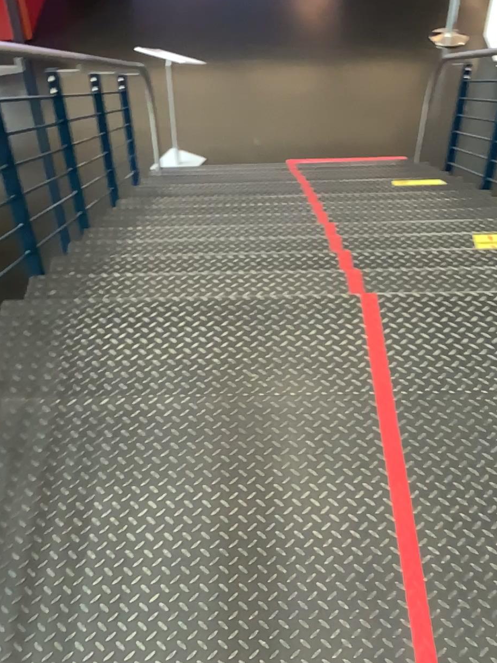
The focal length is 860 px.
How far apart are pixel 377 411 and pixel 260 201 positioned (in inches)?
103

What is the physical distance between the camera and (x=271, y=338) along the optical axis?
2587 mm

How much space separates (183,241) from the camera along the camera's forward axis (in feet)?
12.2

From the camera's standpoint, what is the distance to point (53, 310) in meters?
2.80

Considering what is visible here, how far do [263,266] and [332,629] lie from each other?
1597 mm

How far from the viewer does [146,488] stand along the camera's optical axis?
2222 millimetres

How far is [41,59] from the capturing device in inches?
116

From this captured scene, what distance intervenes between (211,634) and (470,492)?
0.73 metres

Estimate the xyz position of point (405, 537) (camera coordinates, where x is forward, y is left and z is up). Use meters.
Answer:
(2.09, -0.37, -0.48)

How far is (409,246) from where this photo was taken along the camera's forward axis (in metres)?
3.50

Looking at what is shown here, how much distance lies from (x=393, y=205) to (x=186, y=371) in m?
2.31

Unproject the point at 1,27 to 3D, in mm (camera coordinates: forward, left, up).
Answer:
(3222, 953, 1168)

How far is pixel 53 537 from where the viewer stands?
83.6 inches

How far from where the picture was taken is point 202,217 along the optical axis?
4204 millimetres

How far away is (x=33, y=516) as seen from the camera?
2162 mm

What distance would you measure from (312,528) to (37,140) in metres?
1.78

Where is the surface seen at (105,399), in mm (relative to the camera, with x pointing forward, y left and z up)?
(2420, 397, -188)
